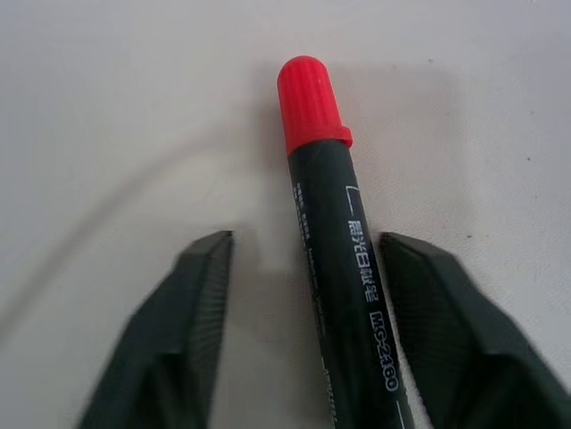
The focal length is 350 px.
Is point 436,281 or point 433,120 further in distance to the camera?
point 433,120

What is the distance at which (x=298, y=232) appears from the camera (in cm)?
10.4

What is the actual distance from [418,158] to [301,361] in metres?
0.070

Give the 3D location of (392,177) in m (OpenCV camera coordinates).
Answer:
(0.033, -0.012, 0.108)

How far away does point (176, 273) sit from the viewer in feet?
0.247

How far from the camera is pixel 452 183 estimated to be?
0.357 feet

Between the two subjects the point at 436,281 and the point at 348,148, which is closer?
the point at 436,281

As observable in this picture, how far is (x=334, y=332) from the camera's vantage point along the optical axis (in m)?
0.083

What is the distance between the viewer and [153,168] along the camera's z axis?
0.363ft

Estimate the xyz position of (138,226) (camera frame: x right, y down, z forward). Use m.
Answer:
(-0.044, 0.003, 0.105)

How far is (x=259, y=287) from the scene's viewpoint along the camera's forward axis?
0.099 m

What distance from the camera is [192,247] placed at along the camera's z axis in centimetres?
9.0

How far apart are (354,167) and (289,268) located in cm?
3.7

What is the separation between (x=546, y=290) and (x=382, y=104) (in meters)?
0.074

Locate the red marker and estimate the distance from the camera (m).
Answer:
(340, 269), 0.087 m

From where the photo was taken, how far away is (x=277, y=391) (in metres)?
0.090
